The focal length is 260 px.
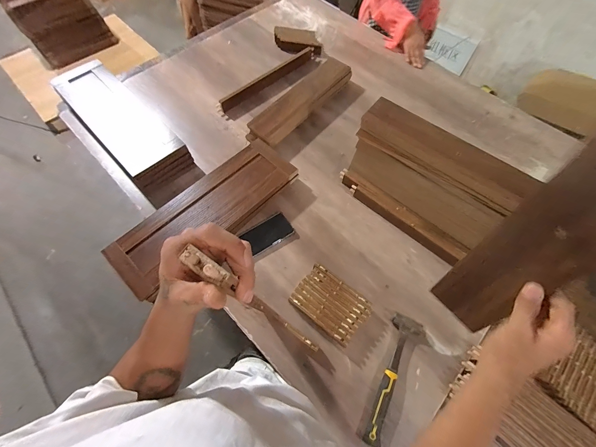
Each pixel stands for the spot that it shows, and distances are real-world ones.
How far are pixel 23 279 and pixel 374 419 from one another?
189.9 cm

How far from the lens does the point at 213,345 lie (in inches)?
54.86

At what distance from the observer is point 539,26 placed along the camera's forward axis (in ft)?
5.49

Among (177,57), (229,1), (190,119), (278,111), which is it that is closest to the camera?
(278,111)

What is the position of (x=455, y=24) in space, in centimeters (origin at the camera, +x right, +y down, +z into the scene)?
(114.0, -144.7, 191.8)

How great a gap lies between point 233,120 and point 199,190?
0.34 meters

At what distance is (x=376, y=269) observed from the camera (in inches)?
28.21

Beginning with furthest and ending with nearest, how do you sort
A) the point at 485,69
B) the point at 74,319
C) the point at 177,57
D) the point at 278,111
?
the point at 485,69 > the point at 74,319 > the point at 177,57 > the point at 278,111

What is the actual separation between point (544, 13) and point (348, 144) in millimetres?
1814

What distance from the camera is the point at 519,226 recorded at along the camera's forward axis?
31.0 cm

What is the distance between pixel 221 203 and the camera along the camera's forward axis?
739mm

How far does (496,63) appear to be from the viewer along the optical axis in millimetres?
1945

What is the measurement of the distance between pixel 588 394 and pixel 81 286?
214.0 centimetres

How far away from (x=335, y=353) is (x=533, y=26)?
2.36 m

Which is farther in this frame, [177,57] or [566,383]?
[177,57]

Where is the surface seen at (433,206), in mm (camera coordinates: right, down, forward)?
(341, -44, 667)

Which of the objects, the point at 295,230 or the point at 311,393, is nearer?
the point at 311,393

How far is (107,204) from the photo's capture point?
1718 mm

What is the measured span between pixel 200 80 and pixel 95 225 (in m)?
1.23

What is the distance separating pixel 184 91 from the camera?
1014 mm

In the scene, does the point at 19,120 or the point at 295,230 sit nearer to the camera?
the point at 295,230

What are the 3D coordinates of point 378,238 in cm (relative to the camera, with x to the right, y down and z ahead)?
(23.4, 4.4, 76.5)

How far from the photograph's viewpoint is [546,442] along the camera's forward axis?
0.53m
